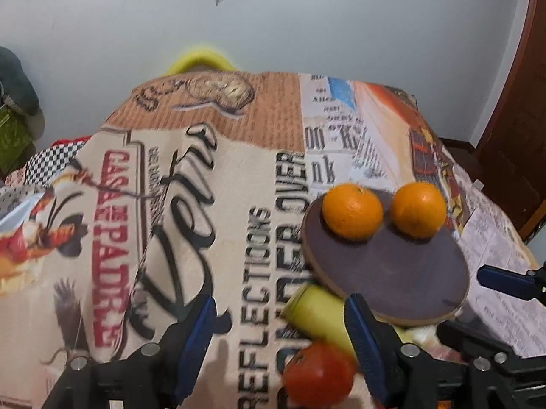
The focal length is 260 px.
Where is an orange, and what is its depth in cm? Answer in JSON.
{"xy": [352, 212], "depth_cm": 24.3}
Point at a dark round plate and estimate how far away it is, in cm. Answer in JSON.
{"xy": [413, 283], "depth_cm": 23.9}
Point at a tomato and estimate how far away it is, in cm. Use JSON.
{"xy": [319, 374], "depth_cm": 14.7}
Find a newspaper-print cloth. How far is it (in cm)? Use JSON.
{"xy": [187, 196], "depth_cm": 25.8}
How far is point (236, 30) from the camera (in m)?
0.89
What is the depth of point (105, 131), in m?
0.30
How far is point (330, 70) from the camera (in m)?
1.14
